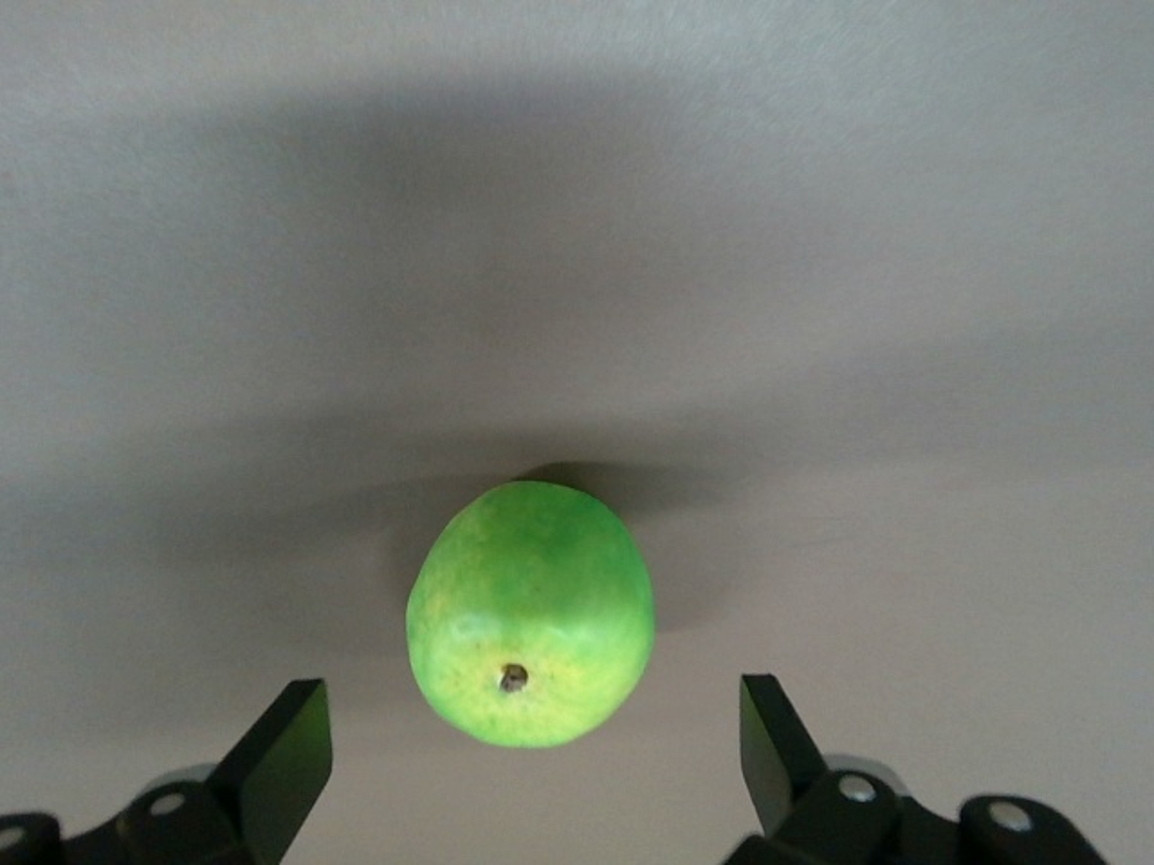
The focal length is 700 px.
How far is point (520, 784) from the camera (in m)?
0.319
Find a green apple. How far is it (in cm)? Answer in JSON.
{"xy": [531, 602], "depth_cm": 20.0}
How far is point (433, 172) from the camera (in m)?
0.203
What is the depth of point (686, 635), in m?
0.279
